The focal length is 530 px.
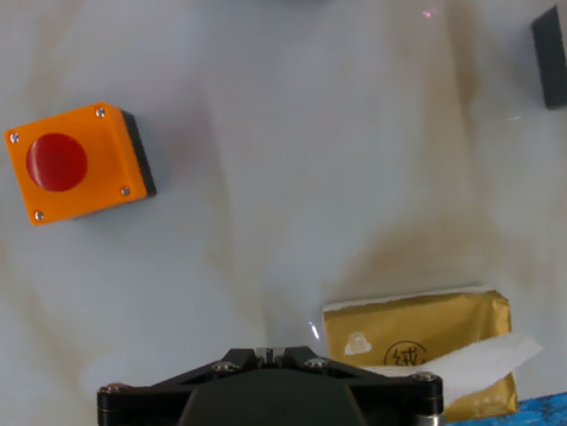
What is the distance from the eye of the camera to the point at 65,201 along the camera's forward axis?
1.254ft

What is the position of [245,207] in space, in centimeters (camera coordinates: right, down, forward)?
(-3.2, -0.4, 44.3)

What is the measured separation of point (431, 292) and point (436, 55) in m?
0.189

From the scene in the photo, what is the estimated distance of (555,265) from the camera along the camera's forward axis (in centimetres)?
44.3

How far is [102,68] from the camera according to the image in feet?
1.420

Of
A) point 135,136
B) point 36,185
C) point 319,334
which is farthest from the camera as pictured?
point 319,334

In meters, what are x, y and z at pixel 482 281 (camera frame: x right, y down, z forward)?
(0.165, 0.056, 0.446)

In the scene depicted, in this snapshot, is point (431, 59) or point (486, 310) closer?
point (486, 310)

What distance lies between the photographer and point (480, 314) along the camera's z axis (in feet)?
1.294

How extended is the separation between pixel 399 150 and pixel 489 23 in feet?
0.391

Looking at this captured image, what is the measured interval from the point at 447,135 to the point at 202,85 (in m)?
0.201

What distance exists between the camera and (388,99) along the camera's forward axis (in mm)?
432

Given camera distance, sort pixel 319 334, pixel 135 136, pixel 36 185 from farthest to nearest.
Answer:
pixel 319 334 > pixel 135 136 > pixel 36 185

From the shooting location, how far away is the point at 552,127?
0.432m

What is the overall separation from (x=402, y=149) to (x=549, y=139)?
0.117m

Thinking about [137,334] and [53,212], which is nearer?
[53,212]

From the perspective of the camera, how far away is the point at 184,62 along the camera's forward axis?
1.415ft

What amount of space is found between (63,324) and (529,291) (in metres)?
0.394

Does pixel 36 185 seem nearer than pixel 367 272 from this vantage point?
Yes

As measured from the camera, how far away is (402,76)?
1.410ft

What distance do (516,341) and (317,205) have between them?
0.583 feet

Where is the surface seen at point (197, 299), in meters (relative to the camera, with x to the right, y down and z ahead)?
(-0.073, 0.074, 0.451)

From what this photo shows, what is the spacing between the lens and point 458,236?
0.442m
